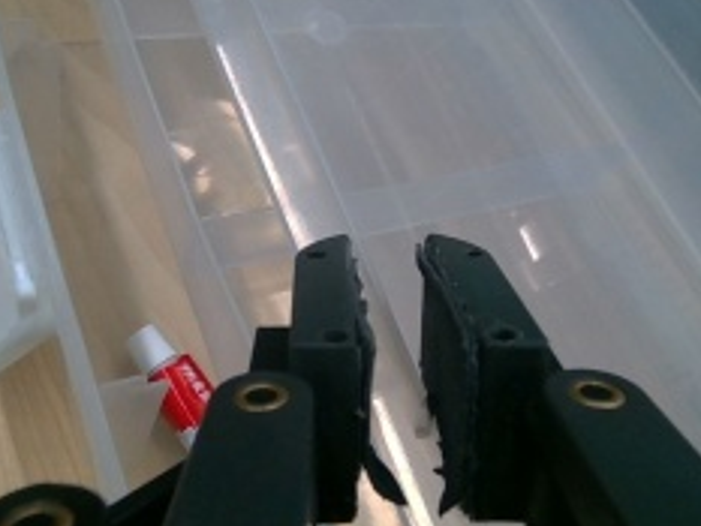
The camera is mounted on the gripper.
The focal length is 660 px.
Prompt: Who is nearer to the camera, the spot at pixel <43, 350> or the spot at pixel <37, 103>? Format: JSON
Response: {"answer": "spot at pixel <43, 350>"}

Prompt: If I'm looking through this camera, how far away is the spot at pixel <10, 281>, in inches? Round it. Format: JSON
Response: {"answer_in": 6}

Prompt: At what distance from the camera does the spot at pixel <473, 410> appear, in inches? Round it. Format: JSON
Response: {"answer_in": 3}

